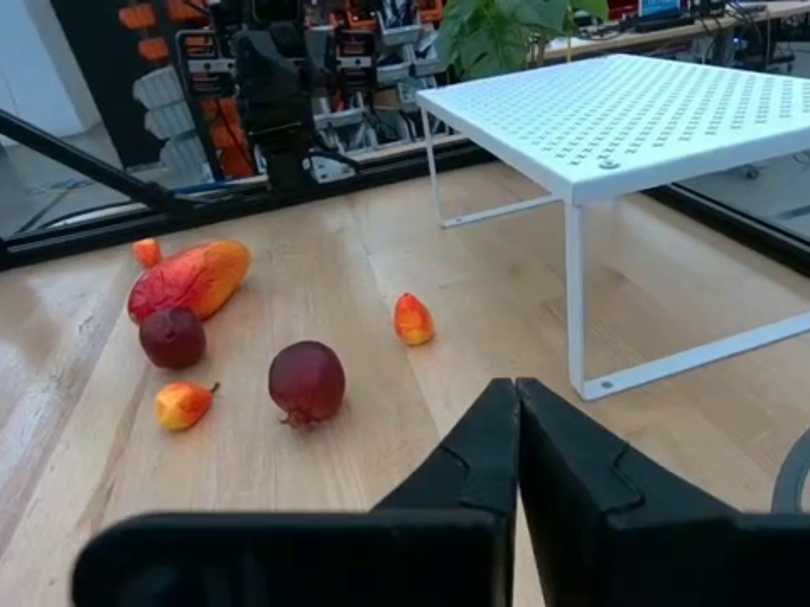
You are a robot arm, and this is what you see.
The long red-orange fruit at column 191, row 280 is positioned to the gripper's left.
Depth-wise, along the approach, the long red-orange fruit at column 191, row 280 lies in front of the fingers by 32 cm.
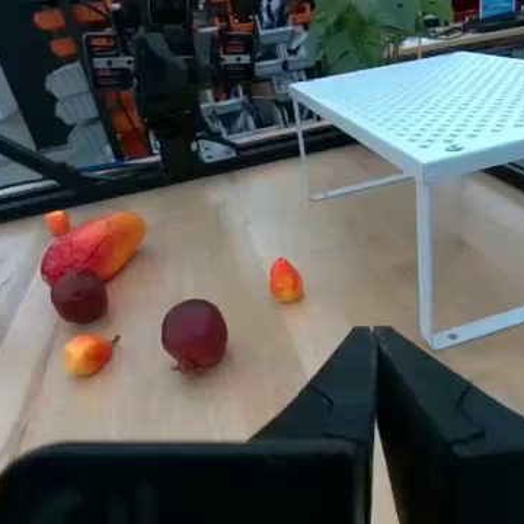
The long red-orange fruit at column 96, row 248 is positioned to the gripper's left.
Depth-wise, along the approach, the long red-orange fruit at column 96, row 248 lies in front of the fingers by 32 cm.
